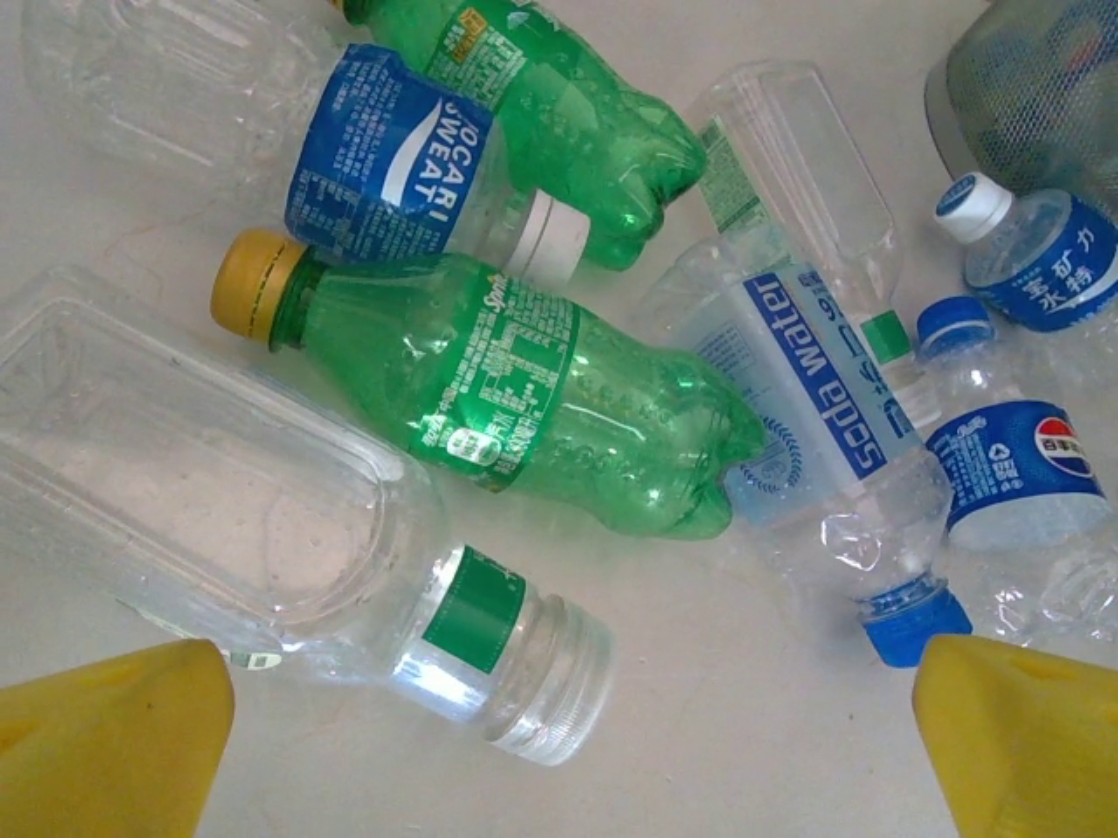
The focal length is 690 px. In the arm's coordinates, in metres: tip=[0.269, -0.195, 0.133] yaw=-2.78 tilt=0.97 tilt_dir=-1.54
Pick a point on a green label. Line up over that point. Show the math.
Green label: pixel (472, 627)
Where the gripper would land: (427, 705)
Error right in the picture ≈ 0.007 m
Error up in the picture ≈ 0.016 m
Picture right, in the arm's axes = (cos(yaw), sin(yaw)) = (cos(-2.78), sin(-2.78)) = (-0.935, -0.354)
Picture up, in the arm's axes = (-sin(yaw), cos(yaw)) = (0.354, -0.935)
Move = error right * picture right + error up * picture up = 0.007 * (-0.935, -0.354) + 0.016 * (0.354, -0.935) = (-0.001, -0.017) m
New position = tip + move = (0.269, -0.195) + (-0.001, -0.017) = (0.268, -0.212) m
Length of the move = sqrt((-0.001)^2 + (-0.017)^2) = 0.017 m
Already lined up (within 0.02 m)? 0.017 < 0.02, so yes
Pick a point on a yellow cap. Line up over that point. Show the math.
Yellow cap: pixel (254, 274)
Where the gripper would land: (427, 705)
Error right in the picture ≈ -0.055 m
Error up in the picture ≈ 0.102 m
Picture right, in the arm's axes = (cos(yaw), sin(yaw)) = (cos(-2.78), sin(-2.78)) = (-0.935, -0.354)
Picture up, in the arm's axes = (-sin(yaw), cos(yaw)) = (0.354, -0.935)
Move = error right * picture right + error up * picture up = -0.055 * (-0.935, -0.354) + 0.102 * (0.354, -0.935) = (0.088, -0.076) m
New position = tip + move = (0.269, -0.195) + (0.088, -0.076) = (0.357, -0.271) m
Length of the move = sqrt(0.088^2 + (-0.076)^2) = 0.116 m
Already lined up (within 0.02 m)? 0.116 >= 0.02, so no
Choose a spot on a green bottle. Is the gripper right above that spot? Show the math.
Green bottle: pixel (495, 379)
Where the gripper would land: (427, 705)
Error right in the picture ≈ 0.007 m
Error up in the picture ≈ 0.077 m
Picture right, in the arm's axes = (cos(yaw), sin(yaw)) = (cos(-2.78), sin(-2.78)) = (-0.935, -0.354)
Picture up, in the arm's axes = (-sin(yaw), cos(yaw)) = (0.354, -0.935)
Move = error right * picture right + error up * picture up = 0.007 * (-0.935, -0.354) + 0.077 * (0.354, -0.935) = (0.021, -0.074) m
New position = tip + move = (0.269, -0.195) + (0.021, -0.074) = (0.290, -0.269) m
Length of the move = sqrt(0.021^2 + (-0.074)^2) = 0.077 m
Lined up (within 0.02 m)? 0.077 >= 0.02, so no
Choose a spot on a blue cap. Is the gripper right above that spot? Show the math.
Blue cap: pixel (898, 636)
Where the gripper would land: (427, 705)
Error right in the picture ≈ 0.159 m
Error up in the picture ≈ 0.022 m
Picture right, in the arm's axes = (cos(yaw), sin(yaw)) = (cos(-2.78), sin(-2.78)) = (-0.935, -0.354)
Picture up, in the arm's axes = (-sin(yaw), cos(yaw)) = (0.354, -0.935)
Move = error right * picture right + error up * picture up = 0.159 * (-0.935, -0.354) + 0.022 * (0.354, -0.935) = (-0.141, -0.077) m
New position = tip + move = (0.269, -0.195) + (-0.141, -0.077) = (0.128, -0.272) m
Length of the move = sqrt((-0.141)^2 + (-0.077)^2) = 0.161 m
Lined up (within 0.02 m)? 0.161 >= 0.02, so no
